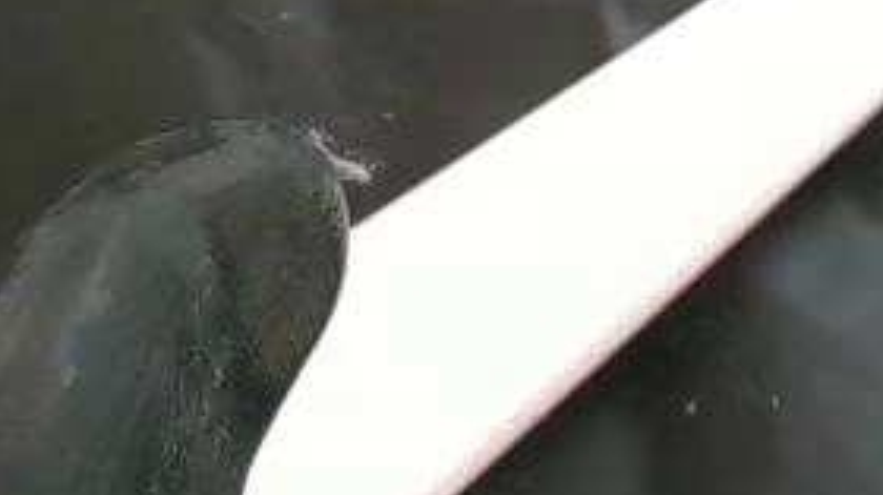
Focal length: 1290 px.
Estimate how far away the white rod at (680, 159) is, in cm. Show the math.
Real size ≈ 3.5 cm
Opposite edges: (599, 70), (745, 231)
Size in pixels = √((745 − 599)² + (231 − 70)²) = 217 px
Depth = focal length × real size ÷ size in pixels = 1290 × 3.5 ÷ 217 = 20.8 cm
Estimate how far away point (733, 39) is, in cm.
21.9
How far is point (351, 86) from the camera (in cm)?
22.1
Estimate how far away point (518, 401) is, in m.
0.172
